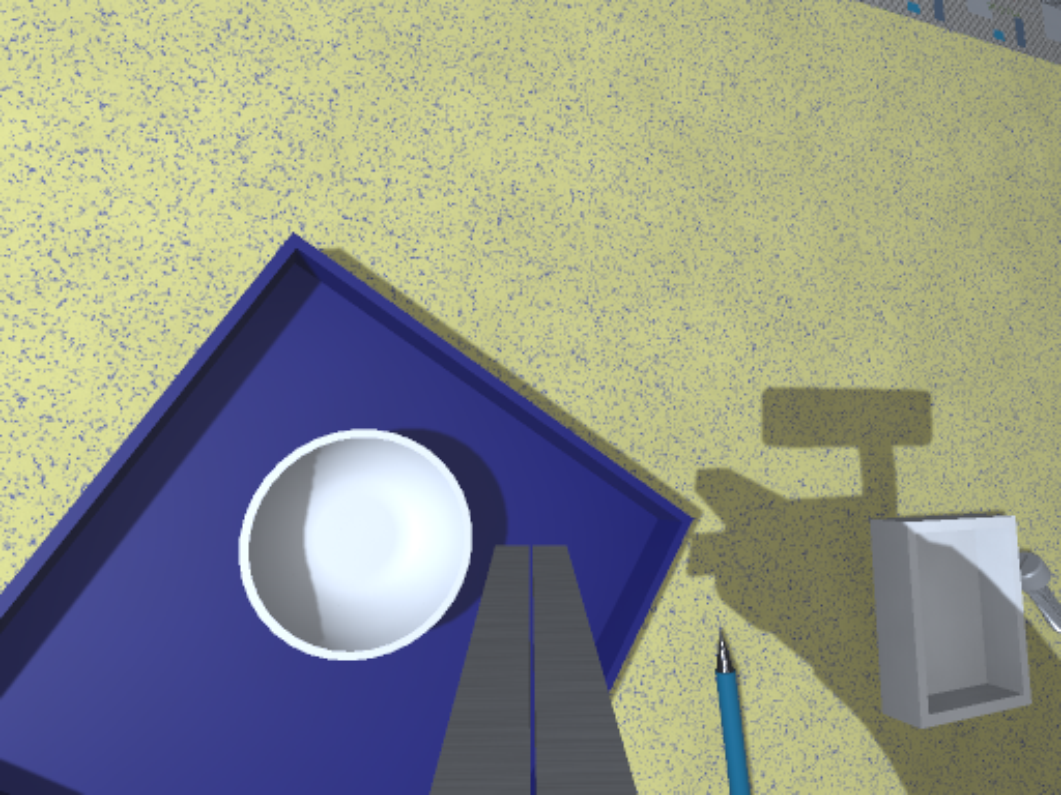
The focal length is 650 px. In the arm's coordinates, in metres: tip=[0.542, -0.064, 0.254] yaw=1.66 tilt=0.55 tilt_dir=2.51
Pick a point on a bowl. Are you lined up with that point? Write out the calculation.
Bowl: pixel (355, 545)
Spot straight below the gripper: (386, 512)
Gap right in the image ≈ -0.012 m
Gap up in the image ≈ -0.012 m
Image right, in the arm's axes = (cos(yaw), sin(yaw)) = (cos(1.66), sin(1.66)) = (-0.089, 0.996)
Image up, in the arm's axes = (-sin(yaw), cos(yaw)) = (-0.996, -0.089)
Move = gap right × image right + gap up × image up = -0.012 × (-0.089, 0.996) + (-0.012) × (-0.996, -0.089) = (0.013, -0.011) m
New position = tip + move = (0.542, -0.064) + (0.013, -0.011) = (0.555, -0.075) m
Distance to move = √(0.013² + (-0.011)²) = 0.017 m
Lined up (within 0.02 m)? 0.017 < 0.02, so yes
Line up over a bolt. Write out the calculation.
Bolt: pixel (1039, 591)
Spot straight below the gripper: (386, 512)
Gap right in the image ≈ 0.393 m
Gap up in the image ≈ -0.062 m
Image right, in the arm's axes = (cos(yaw), sin(yaw)) = (cos(1.66), sin(1.66)) = (-0.089, 0.996)
Image up, in the arm's axes = (-sin(yaw), cos(yaw)) = (-0.996, -0.089)
Move = gap right × image right + gap up × image up = 0.393 × (-0.089, 0.996) + (-0.062) × (-0.996, -0.089) = (0.027, 0.397) m
New position = tip + move = (0.542, -0.064) + (0.027, 0.397) = (0.569, 0.333) m
Distance to move = √(0.027² + 0.397²) = 0.398 m
Lined up already (within 0.02 m)? 0.398 ≥ 0.02, so no
